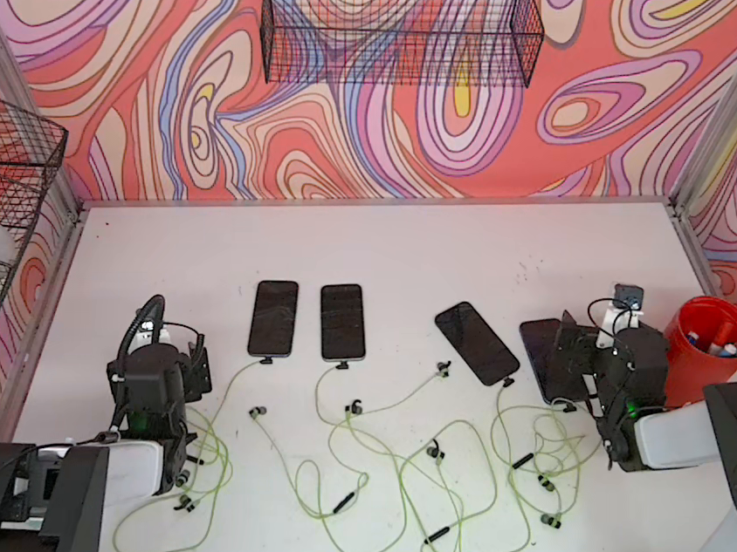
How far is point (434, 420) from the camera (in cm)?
94.8
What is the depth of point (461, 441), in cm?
92.1
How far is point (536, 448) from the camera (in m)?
0.906
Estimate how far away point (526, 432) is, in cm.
93.2
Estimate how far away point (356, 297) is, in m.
1.078
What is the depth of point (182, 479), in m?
0.883
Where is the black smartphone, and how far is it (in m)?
(488, 358), 1.016 m
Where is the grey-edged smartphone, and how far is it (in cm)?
(340, 304), 107.5 cm
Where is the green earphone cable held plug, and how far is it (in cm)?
(555, 521), 84.8 cm
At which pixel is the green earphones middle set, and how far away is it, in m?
(451, 494), 0.878 m
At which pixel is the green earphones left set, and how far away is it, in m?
(368, 517), 0.863 m
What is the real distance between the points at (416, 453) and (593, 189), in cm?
66.6
